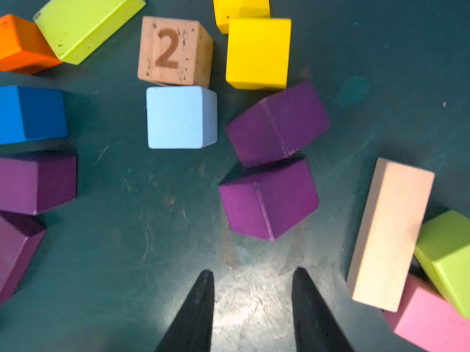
If this image were rotated a full 360 degrees, on which side of the wooden block located at (400, 188) would the purple brick located at (10, 239) be, right or left?
=> left
Because of the wooden block located at (400, 188), which side of the frame is the safe lane, right or left?
=> left
To slide the purple brick located at (10, 239) away from the centre of the photo, which side of it should I push, left or right?
=> right
